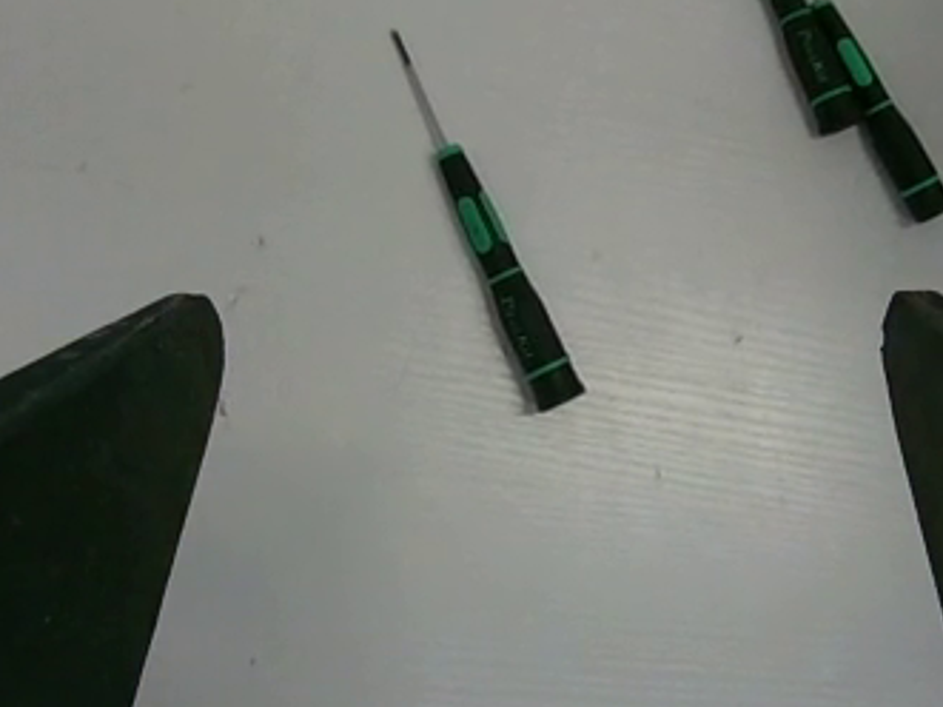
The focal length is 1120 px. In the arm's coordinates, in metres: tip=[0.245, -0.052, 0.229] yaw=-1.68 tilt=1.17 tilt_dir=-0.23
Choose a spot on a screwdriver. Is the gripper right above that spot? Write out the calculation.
Screwdriver: pixel (522, 320)
Spot straight below the gripper: (391, 426)
Offset right in the image ~ 0.040 m
Offset up in the image ~ 0.035 m
Image right, in the arm's axes = (cos(yaw), sin(yaw)) = (cos(-1.68), sin(-1.68)) = (-0.109, -0.994)
Image up, in the arm's axes = (-sin(yaw), cos(yaw)) = (0.994, -0.109)
Move = offset right * image right + offset up * image up = 0.040 * (-0.109, -0.994) + 0.035 * (0.994, -0.109) = (0.030, -0.044) m
Goal = tip + move = (0.245, -0.052) + (0.030, -0.044) = (0.275, -0.096) m
Distance to move = sqrt(0.030**2 + (-0.044)**2) = 0.053 m
Lined up (within 0.02 m)? 0.053 >= 0.02, so no
